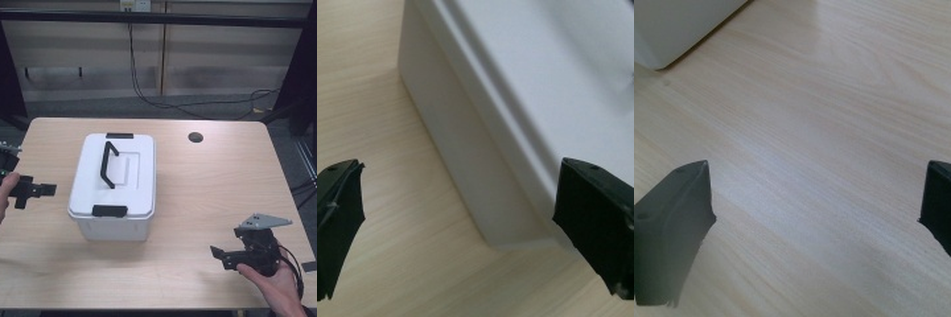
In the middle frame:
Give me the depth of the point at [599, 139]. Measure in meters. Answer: 0.178 meters
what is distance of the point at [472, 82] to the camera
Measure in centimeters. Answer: 18.0 centimeters
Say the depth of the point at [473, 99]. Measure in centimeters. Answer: 18.4 centimeters
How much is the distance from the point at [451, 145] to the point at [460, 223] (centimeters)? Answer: 7.3 centimeters
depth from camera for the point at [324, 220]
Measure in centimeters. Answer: 6.7 centimeters
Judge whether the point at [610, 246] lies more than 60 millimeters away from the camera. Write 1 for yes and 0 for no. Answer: 1
